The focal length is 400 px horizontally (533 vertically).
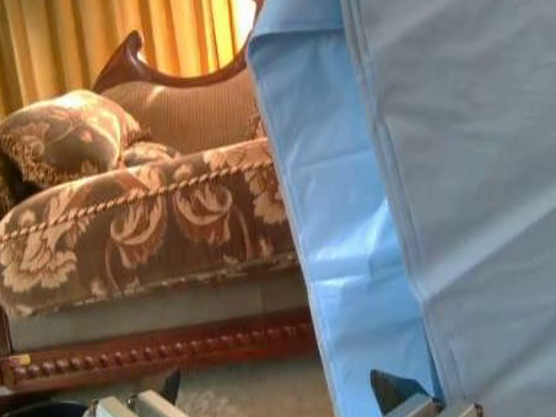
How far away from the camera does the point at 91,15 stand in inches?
96.28

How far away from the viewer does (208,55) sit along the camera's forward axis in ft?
8.078

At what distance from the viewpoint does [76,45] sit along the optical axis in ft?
8.121

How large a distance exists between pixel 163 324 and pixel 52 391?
351mm

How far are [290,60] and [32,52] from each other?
279.8 centimetres

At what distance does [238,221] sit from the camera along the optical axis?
2.899 feet

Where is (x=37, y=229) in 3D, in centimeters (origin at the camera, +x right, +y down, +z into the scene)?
(-56.0, 3.7, 88.9)

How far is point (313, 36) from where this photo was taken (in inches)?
9.03

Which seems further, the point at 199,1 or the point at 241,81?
the point at 199,1

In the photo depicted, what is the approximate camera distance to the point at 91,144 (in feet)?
3.712

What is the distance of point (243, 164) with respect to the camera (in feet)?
2.964

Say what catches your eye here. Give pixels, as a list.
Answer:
- bag (468, 193)

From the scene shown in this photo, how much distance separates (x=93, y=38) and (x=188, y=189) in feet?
6.553

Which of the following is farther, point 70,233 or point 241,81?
point 241,81

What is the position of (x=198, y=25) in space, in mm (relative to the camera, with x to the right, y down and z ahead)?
(-486, -826, 2445)

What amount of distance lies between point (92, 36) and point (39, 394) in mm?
1944

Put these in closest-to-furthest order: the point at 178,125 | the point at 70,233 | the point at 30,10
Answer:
the point at 70,233 < the point at 178,125 < the point at 30,10

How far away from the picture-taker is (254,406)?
0.953 metres
